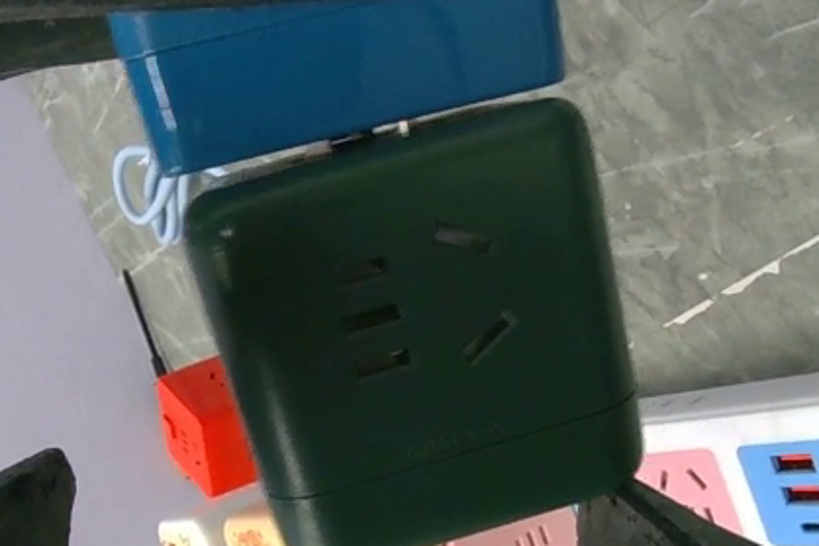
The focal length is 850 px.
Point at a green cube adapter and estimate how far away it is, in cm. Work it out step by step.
Pixel: (400, 259)
Edge pixels: (372, 138), (484, 530)
Size in the image = √((484 − 372)² + (530 − 138)²) = 408 px
Real size ≈ 5.6 cm
Distance from the camera = focal length × real size ÷ size in the image = 850 × 5.6 ÷ 408 = 11.7 cm
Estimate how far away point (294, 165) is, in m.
0.111
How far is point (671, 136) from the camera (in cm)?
27.5
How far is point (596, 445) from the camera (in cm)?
12.0
